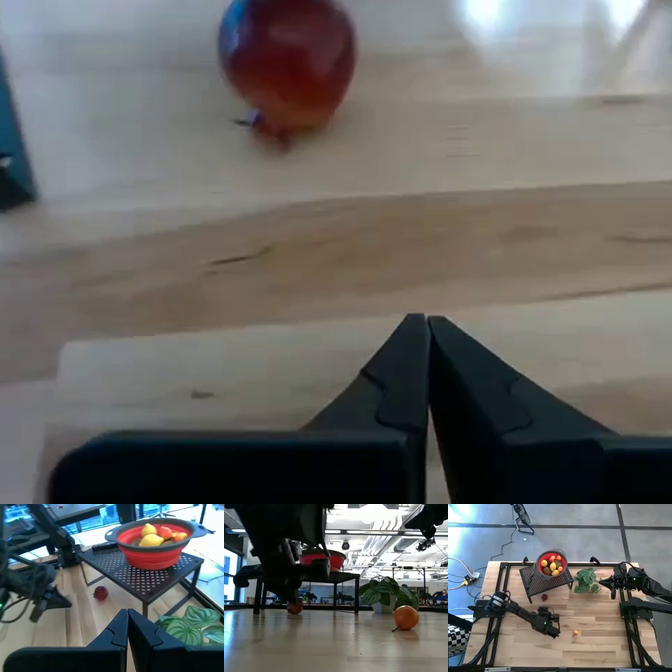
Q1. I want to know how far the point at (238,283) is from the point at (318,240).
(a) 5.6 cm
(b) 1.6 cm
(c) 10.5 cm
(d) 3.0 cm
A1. d

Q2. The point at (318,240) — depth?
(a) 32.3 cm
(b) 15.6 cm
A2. b

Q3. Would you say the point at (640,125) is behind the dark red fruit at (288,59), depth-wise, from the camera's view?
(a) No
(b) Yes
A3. b

